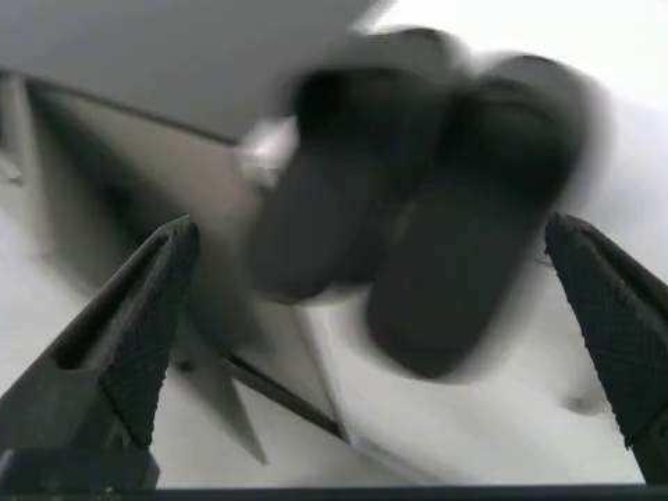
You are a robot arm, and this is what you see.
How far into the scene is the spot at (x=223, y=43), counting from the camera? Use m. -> About 0.394 m.
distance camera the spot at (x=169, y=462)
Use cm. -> 80.9 cm or so.
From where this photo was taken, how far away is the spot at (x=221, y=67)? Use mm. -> 386 mm.
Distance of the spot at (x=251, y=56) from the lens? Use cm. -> It's roughly 38.0 cm from the lens.
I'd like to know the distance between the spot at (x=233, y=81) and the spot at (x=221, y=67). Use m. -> Roughly 0.022 m in a straight line.
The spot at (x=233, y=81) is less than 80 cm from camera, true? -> Yes
